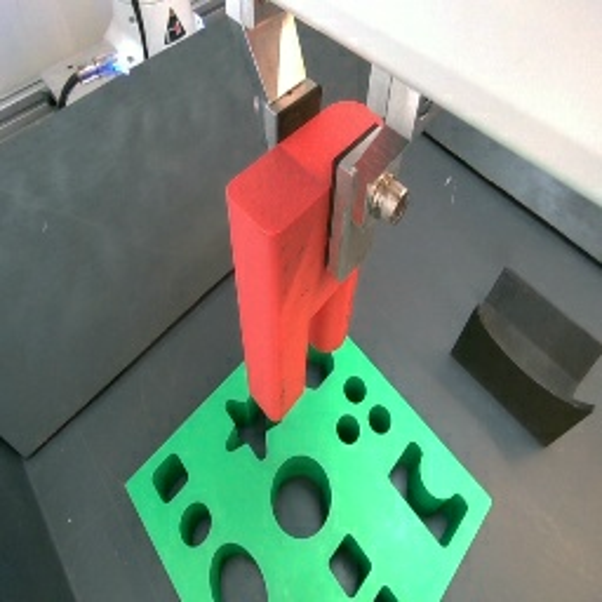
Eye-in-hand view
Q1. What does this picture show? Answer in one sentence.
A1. It shows a gripper holding a red block with two prongs above a green shape-sorting board on a dark grey surface.

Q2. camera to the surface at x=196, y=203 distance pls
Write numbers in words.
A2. Four hundred fifty-eight millimetres.

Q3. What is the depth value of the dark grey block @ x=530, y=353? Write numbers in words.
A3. Four hundred twenty-five millimetres.

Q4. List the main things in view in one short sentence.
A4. A metal gripper, a red block, a green board with shaped holes, a dark block with a curved cutout, and part of a white machine are in view.

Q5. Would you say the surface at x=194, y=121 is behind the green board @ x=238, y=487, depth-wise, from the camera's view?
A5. Yes.

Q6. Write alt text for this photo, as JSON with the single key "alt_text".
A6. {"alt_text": "A metal gripper holds a red two-legged block over a green board with shaped holes, with a dark curved block nearby on a grey surface."}

